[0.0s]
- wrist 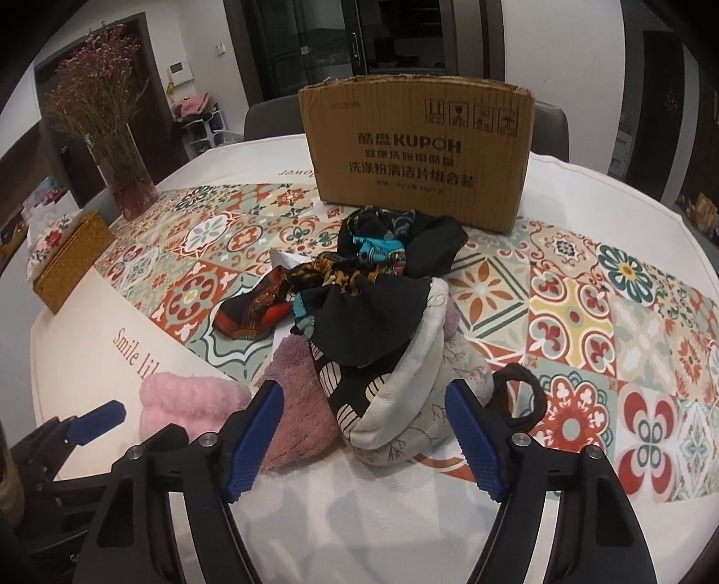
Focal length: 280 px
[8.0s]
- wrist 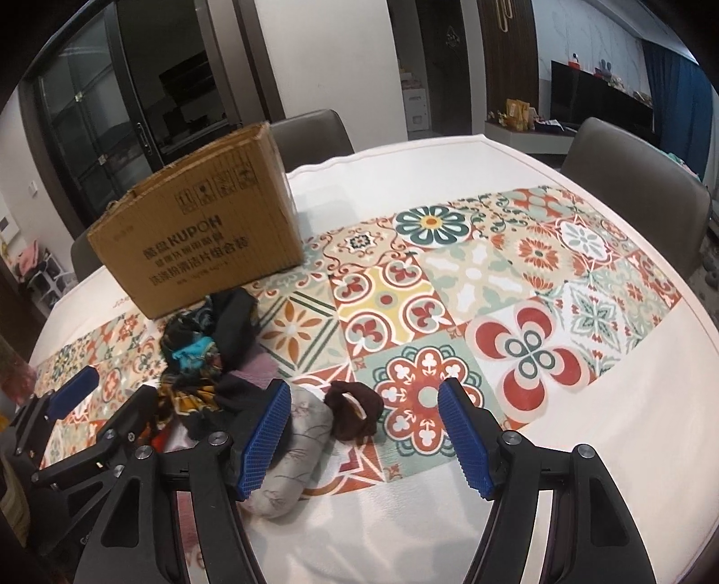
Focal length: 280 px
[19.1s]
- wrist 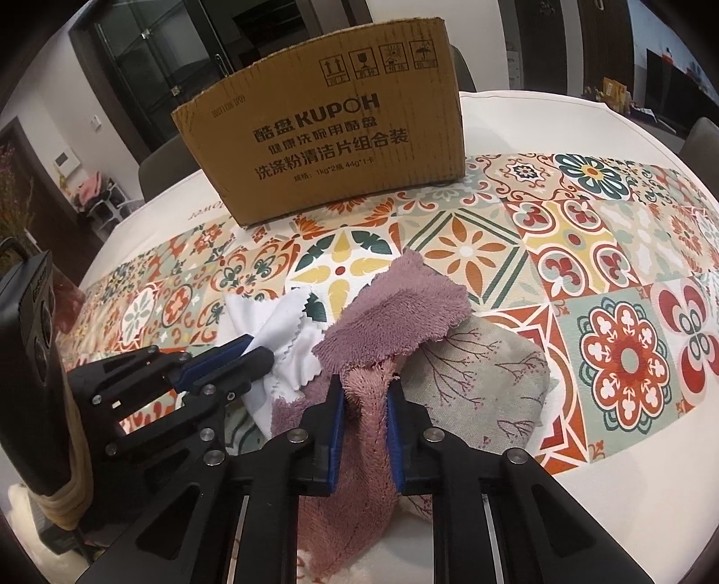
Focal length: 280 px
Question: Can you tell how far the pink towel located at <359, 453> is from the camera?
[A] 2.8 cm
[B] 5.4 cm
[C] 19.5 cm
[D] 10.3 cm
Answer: [D] 10.3 cm

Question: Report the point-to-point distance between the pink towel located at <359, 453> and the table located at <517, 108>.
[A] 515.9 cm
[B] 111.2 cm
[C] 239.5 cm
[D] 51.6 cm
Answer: [D] 51.6 cm

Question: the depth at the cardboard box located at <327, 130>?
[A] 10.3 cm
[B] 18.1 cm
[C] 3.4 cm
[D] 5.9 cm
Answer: [B] 18.1 cm

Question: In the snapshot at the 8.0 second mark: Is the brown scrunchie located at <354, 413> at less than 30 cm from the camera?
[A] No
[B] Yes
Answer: [B] Yes

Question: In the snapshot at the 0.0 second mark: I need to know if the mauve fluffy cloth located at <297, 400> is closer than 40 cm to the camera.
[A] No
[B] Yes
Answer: [B] Yes

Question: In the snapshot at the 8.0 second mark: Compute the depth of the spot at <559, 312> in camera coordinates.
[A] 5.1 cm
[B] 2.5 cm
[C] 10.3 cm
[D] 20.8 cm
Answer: [D] 20.8 cm

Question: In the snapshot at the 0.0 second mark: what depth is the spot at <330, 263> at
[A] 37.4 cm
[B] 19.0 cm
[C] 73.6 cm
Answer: [B] 19.0 cm

